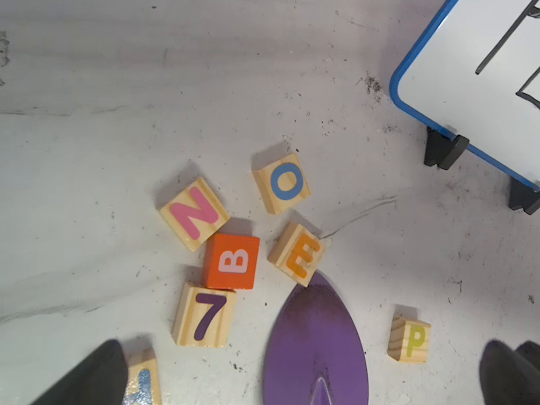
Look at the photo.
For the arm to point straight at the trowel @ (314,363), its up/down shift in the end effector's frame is 4.9 in down.
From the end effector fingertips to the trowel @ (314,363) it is 6.0 in.
